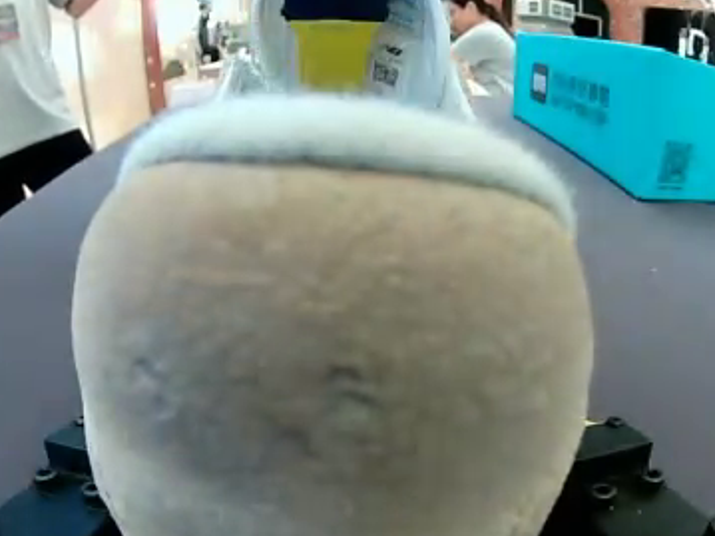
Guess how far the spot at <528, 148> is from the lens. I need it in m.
Depth: 0.456 m.

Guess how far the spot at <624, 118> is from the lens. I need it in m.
Depth: 0.327 m.

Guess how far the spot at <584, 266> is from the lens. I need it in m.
Depth: 0.235 m.

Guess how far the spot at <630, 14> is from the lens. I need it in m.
Depth: 4.399 m.

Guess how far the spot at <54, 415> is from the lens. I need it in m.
Depth: 0.139 m.

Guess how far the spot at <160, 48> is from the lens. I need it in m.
Depth: 3.821 m.

